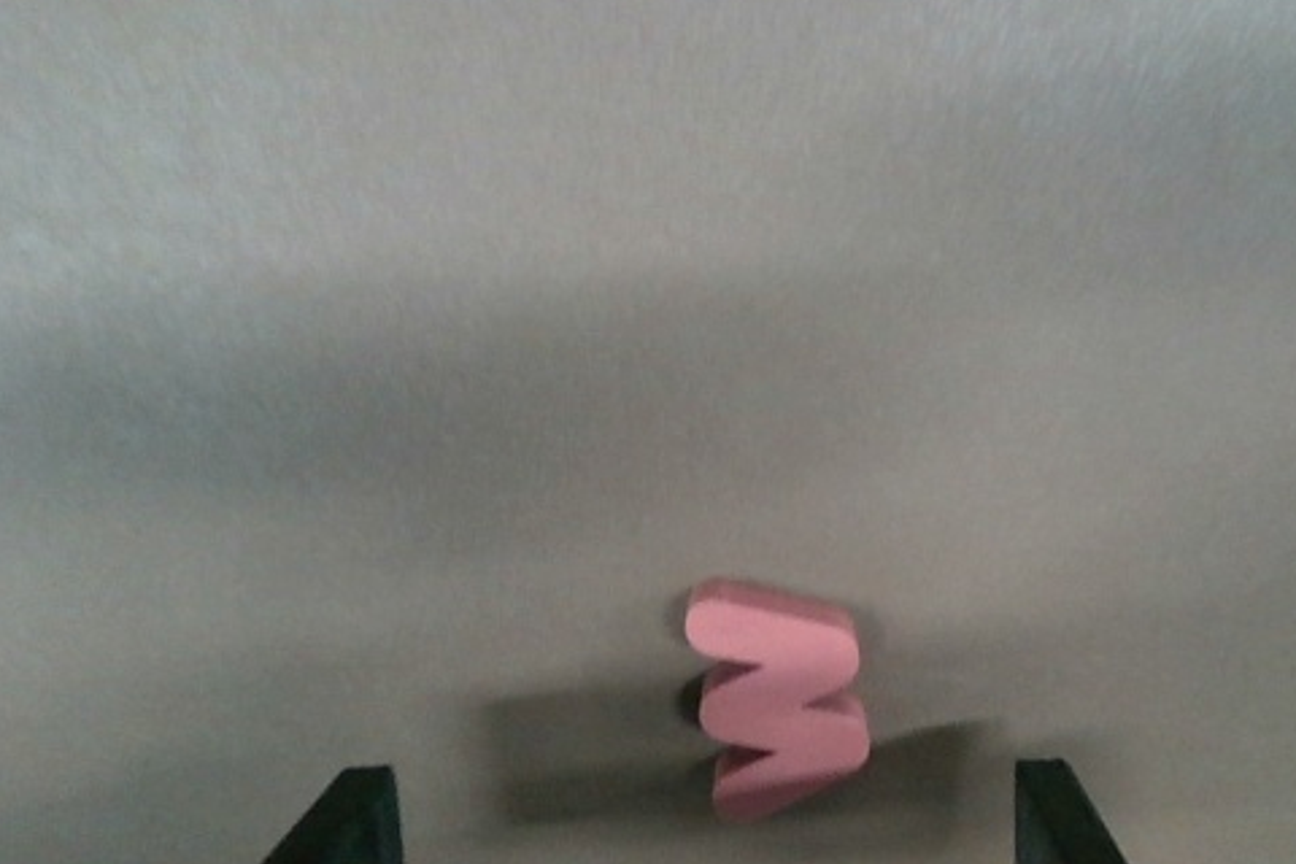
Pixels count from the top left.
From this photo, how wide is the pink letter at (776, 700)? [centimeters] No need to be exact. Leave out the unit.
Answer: 2
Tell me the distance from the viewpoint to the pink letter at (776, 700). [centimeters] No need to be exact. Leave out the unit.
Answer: 15
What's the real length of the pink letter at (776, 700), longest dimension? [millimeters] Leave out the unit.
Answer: 33
